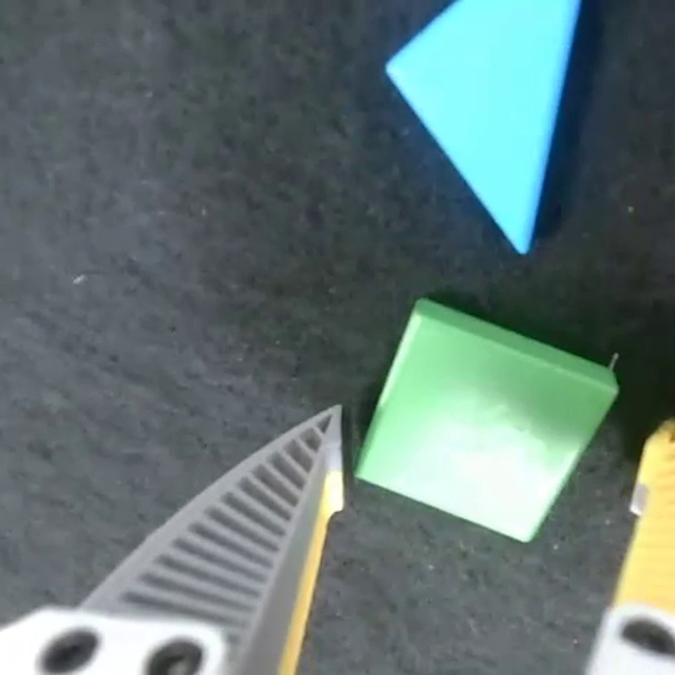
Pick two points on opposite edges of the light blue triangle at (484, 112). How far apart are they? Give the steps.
Real span ~ 2.3 cm
Edge pixels: (405, 96), (552, 127)
Span in pixels = sqrt((552 - 405)**2 + (127 - 96)**2) = 150 px
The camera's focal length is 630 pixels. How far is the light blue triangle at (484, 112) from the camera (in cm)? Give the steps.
Distance = focal length * real span / span in pixels = 630 * 2.3 / 150 = 9.7 cm
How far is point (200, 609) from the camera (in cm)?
8.1
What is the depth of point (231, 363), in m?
0.131
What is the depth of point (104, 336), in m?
0.135
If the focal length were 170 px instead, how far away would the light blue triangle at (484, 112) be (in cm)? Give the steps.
Distance = focal length * real span / span in pixels = 170 * 2.3 / 150 = 2.6 cm
